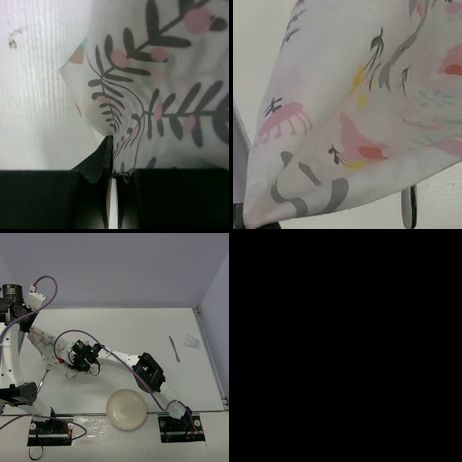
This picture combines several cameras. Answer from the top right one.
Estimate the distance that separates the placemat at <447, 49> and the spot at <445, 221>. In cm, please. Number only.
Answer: 19.6
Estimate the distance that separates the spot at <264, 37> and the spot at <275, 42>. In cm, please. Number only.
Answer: 1.3
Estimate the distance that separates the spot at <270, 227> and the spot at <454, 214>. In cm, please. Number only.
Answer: 38.6
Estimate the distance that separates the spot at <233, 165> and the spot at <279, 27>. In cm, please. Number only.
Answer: 16.9
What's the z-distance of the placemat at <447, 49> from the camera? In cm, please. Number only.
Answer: 36.4
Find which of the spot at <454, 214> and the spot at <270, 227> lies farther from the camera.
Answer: spot at <454, 214>
